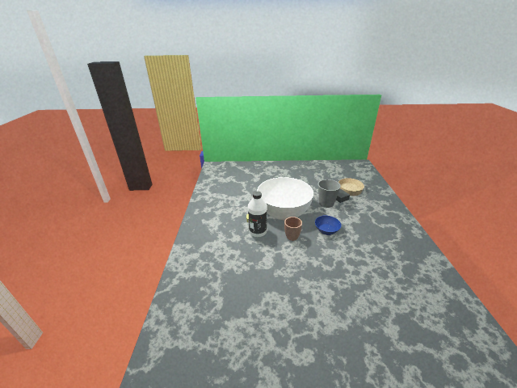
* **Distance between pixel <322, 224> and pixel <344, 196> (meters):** 0.195
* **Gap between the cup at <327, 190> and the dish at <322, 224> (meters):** 0.090
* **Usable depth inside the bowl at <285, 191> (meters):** 0.091
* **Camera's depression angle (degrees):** 33
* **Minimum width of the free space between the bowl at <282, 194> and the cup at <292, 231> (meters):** 0.022
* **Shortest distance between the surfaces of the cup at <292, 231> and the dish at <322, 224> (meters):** 0.061
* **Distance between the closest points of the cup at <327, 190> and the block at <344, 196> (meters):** 0.017
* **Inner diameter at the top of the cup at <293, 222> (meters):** 0.055
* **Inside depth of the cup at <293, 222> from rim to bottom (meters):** 0.060
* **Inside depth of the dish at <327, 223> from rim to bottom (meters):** 0.028
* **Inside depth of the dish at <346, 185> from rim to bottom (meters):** 0.024
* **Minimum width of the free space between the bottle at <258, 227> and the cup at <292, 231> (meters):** 0.065
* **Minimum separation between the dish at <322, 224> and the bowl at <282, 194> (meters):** 0.048
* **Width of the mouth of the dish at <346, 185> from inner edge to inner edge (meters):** 0.109
